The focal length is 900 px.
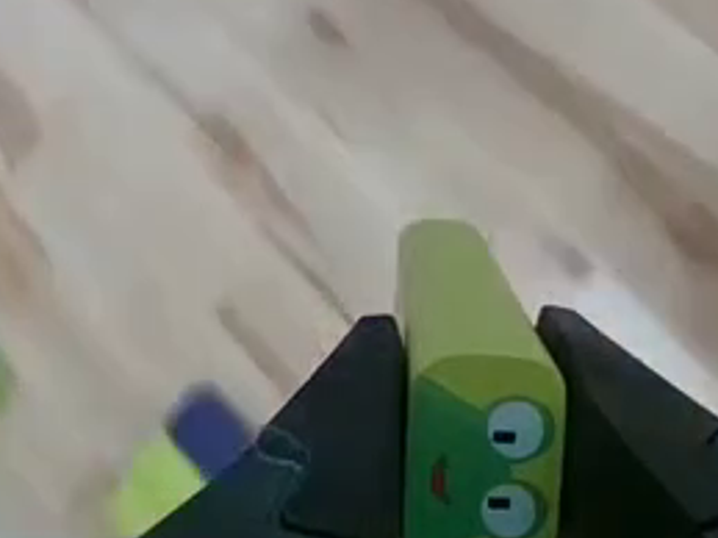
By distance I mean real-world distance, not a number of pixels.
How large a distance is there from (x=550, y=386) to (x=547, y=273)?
26.7 centimetres

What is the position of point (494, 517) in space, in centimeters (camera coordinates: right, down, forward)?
(1.3, 2.4, 8.9)

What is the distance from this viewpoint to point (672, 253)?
1.076 ft

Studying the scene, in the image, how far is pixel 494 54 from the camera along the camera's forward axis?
0.35m

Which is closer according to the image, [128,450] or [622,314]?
[622,314]

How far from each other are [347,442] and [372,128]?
311 mm

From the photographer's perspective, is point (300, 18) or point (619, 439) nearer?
point (619, 439)

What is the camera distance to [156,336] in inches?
16.47

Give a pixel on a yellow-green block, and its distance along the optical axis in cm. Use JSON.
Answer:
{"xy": [453, 303], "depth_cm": 10.8}

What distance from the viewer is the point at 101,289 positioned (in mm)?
431

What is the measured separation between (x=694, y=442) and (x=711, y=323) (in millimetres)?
268

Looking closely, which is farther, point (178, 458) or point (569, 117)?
point (178, 458)

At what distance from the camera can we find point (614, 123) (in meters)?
0.34

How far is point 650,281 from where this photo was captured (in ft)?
1.09

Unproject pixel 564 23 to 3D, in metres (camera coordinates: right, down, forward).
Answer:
(0.080, -0.096, 0.344)

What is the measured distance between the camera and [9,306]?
453mm

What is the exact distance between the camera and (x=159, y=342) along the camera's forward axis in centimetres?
41.8

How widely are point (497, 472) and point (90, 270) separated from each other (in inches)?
14.72
